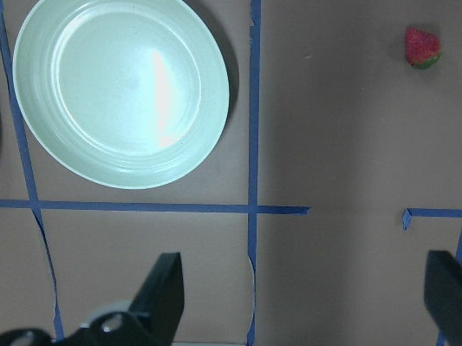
Operator: depth of the strawberry at pixel (421, 43)
I need it in centimetres.
Robot: 36.1
Operator: Could you tell me whether the strawberry at pixel (421, 43) would fit into a gap 1.5 cm wide?
Robot: No
Operator: Compute the norm of the vector from the pale green plate at pixel (120, 71) to the strawberry at pixel (421, 43). I need it in centimetres.
Robot: 28.1
